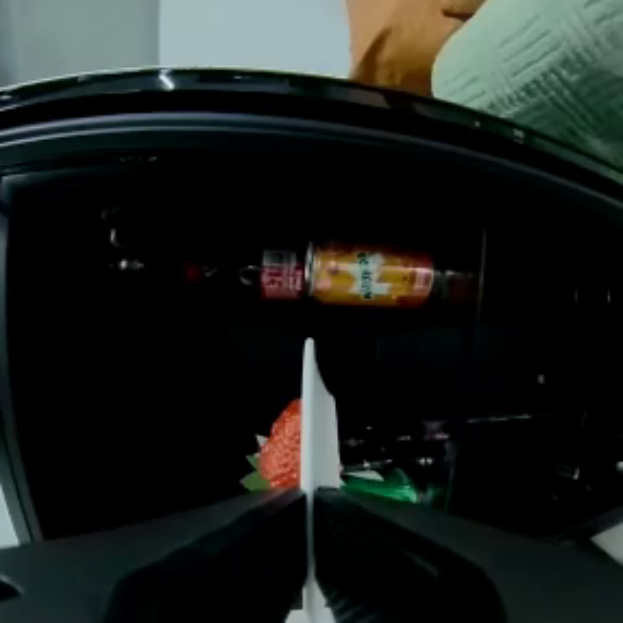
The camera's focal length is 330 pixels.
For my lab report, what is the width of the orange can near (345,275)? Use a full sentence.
For the orange can near (345,275), the width is 4.9 cm.
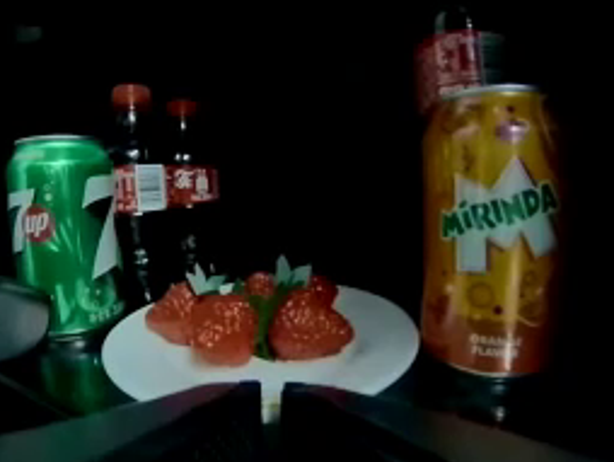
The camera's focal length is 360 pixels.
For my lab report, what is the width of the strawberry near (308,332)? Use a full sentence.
For the strawberry near (308,332), the width is 2.8 cm.
